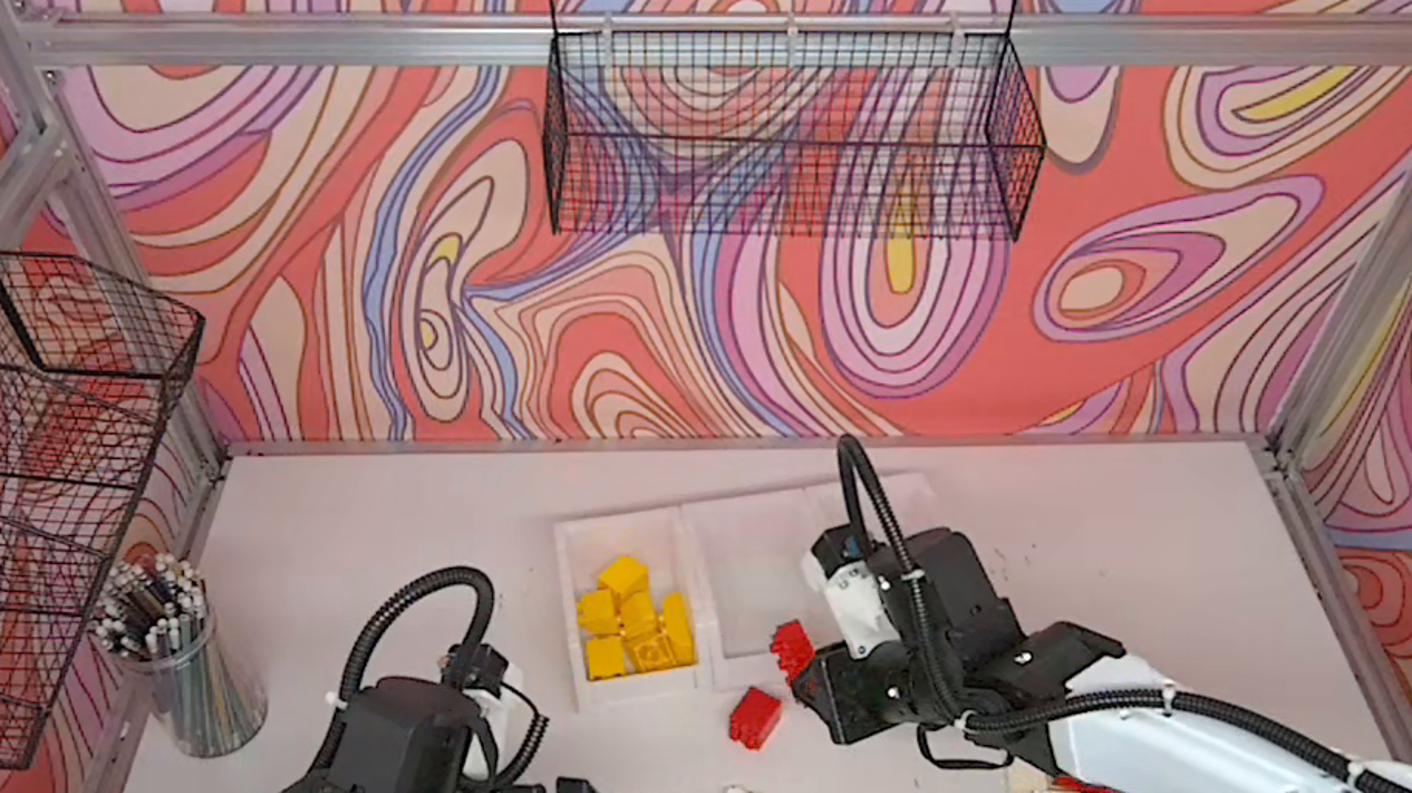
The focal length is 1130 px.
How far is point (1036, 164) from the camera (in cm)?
82.9
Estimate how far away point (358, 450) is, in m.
1.29
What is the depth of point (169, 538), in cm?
120.9
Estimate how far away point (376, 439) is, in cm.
128.4
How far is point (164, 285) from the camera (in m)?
1.13
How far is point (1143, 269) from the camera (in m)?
1.14
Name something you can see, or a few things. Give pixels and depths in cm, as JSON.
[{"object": "clear cup of pens", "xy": [155, 616], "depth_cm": 88.6}]
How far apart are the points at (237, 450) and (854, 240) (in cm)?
71.3
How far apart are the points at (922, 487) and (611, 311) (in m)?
0.36
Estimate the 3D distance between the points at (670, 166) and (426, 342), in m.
0.33
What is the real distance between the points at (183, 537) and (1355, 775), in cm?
111.7
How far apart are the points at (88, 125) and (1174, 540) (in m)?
1.11
